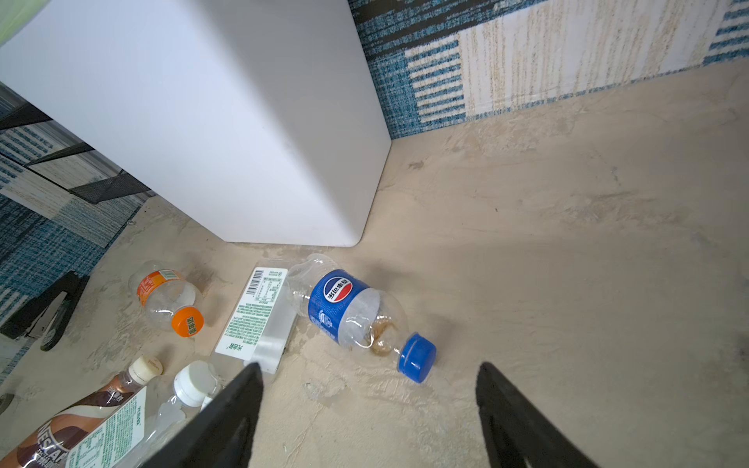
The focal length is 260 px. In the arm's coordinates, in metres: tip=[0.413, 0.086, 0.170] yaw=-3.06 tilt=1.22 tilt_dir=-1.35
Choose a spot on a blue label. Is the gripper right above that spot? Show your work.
Blue label: at (336, 289)
Going straight down, the gripper lands at: (443, 432)
Gap right in the image ≈ -0.065 m
Gap up in the image ≈ 0.096 m
Image right, in the arm's axes = (cos(yaw), sin(yaw)) = (cos(-3.06), sin(-3.06)) = (-0.997, -0.082)
Image up, in the arm's axes = (-sin(yaw), cos(yaw)) = (0.082, -0.997)
Move = gap right * image right + gap up * image up = -0.065 * (-0.997, -0.082) + 0.096 * (0.082, -0.997) = (0.073, -0.090) m
Target = tip + move = (0.413, 0.086) + (0.073, -0.090) = (0.486, -0.004) m
Length of the move = sqrt(0.073^2 + (-0.090)^2) = 0.116 m
Lined up (within 0.02 m)? 0.116 >= 0.02, so no
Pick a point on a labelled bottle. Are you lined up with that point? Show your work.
Labelled bottle: at (170, 298)
Going straight down, the gripper lands at: (443, 432)
Gap right in the image ≈ -0.314 m
Gap up in the image ≈ 0.144 m
Image right, in the arm's axes = (cos(yaw), sin(yaw)) = (cos(-3.06), sin(-3.06)) = (-0.997, -0.082)
Image up, in the arm's axes = (-sin(yaw), cos(yaw)) = (0.082, -0.997)
Move = gap right * image right + gap up * image up = -0.314 * (-0.997, -0.082) + 0.144 * (0.082, -0.997) = (0.325, -0.118) m
Target = tip + move = (0.413, 0.086) + (0.325, -0.118) = (0.738, -0.032) m
Length of the move = sqrt(0.325^2 + (-0.118)^2) = 0.346 m
Lined up (within 0.02 m)? 0.346 >= 0.02, so no
